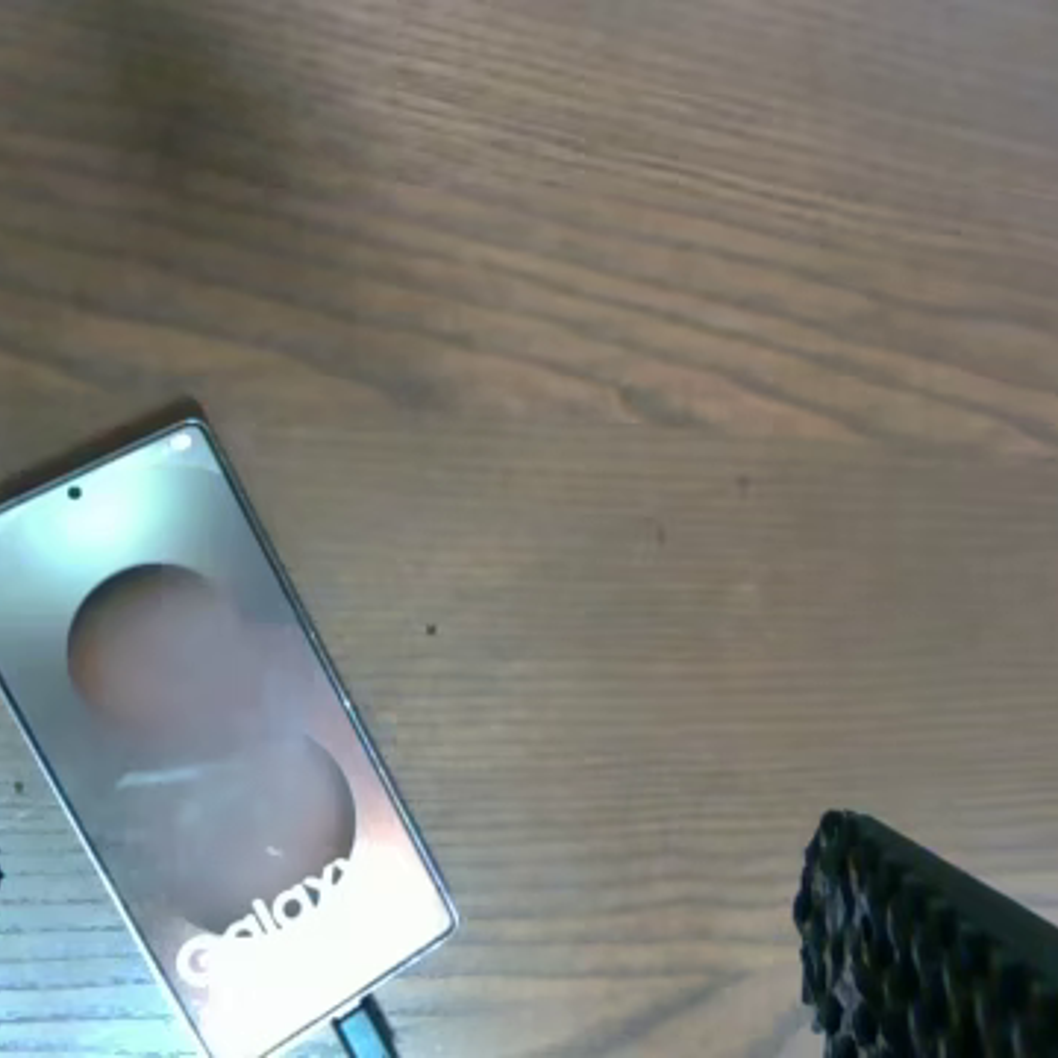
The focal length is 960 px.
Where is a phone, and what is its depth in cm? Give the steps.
Position in the image: (145, 642)
Opposite edges: (69, 810), (336, 673)
Apparent size = √((336 − 69)² + (810 − 673)²) = 300 px
True size ≈ 8.1 cm
Depth = focal length × true size ÷ apparent size = 960 × 8.1 ÷ 300 = 25.9 cm
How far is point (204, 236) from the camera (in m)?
0.275
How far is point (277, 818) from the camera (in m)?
0.271
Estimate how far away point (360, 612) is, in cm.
28.3
